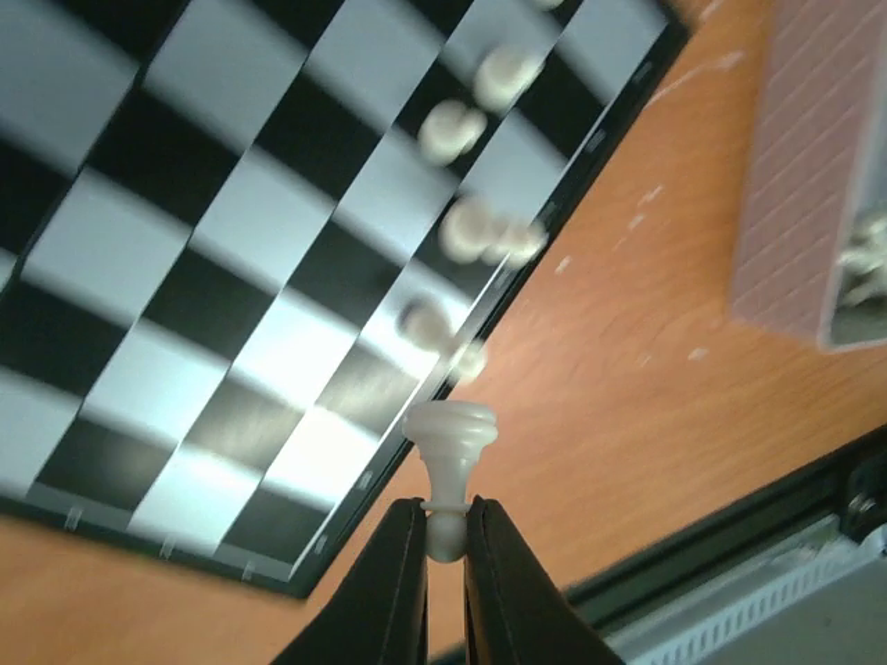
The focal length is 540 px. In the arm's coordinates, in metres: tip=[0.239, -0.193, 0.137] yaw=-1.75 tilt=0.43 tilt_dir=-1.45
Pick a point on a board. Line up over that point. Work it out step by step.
Board: pixel (223, 201)
Spot straight below the gripper: (323, 348)
Offset right in the image ≈ -0.027 m
Offset up in the image ≈ 0.051 m
Image right, in the arm's axes = (cos(yaw), sin(yaw)) = (cos(-1.75), sin(-1.75)) = (-0.178, -0.984)
Image up, in the arm's axes = (-sin(yaw), cos(yaw)) = (0.984, -0.178)
Move = offset right · image right + offset up · image up = -0.027 · (-0.178, -0.984) + 0.051 · (0.984, -0.178) = (0.055, 0.017) m
New position = tip + move = (0.239, -0.193) + (0.055, 0.017) = (0.294, -0.176) m
Distance to move = √(0.055² + 0.017²) = 0.058 m
Lined up before the move (within 0.02 m)? 0.058 ≥ 0.02, so no
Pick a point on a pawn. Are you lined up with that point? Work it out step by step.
Pawn: pixel (506, 72)
Spot straight below the gripper: (323, 348)
Offset right in the image ≈ 0.065 m
Offset up in the image ≈ 0.089 m
Image right, in the arm's axes = (cos(yaw), sin(yaw)) = (cos(-1.75), sin(-1.75)) = (-0.178, -0.984)
Image up, in the arm's axes = (-sin(yaw), cos(yaw)) = (0.984, -0.178)
Move = offset right · image right + offset up · image up = 0.065 · (-0.178, -0.984) + 0.089 · (0.984, -0.178) = (0.076, -0.080) m
New position = tip + move = (0.239, -0.193) + (0.076, -0.080) = (0.315, -0.273) m
Distance to move = √(0.076² + (-0.080)²) = 0.110 m
Lined up (within 0.02 m)? 0.110 ≥ 0.02, so no
